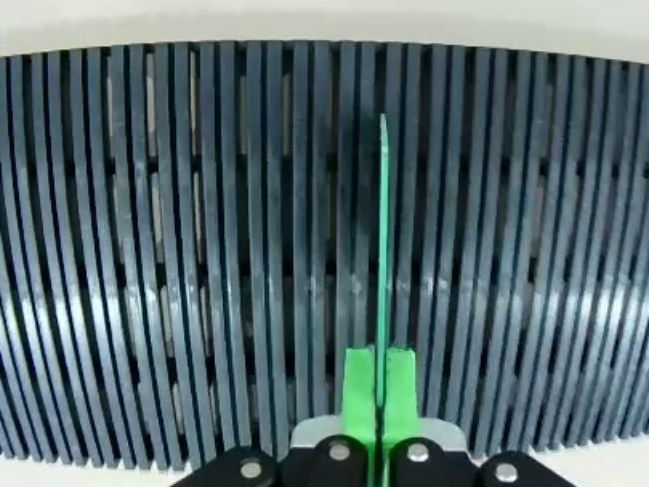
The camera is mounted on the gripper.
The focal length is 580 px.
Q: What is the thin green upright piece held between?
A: The two bright green gripper fingertips
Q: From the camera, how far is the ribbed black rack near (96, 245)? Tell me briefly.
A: Around 20.5 cm.
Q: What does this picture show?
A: A gripper with bright green fingertips holds a thin green piece upright in front of a dark, slatted rack on a pale surface.
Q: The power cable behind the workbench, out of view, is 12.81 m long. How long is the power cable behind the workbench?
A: The power cable is 12.81 m long.
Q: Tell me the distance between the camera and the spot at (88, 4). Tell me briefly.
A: Roughly 19.4 cm from the viewpoint.
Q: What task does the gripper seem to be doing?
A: Placing a thin green piece into or removing it from a slotted rack
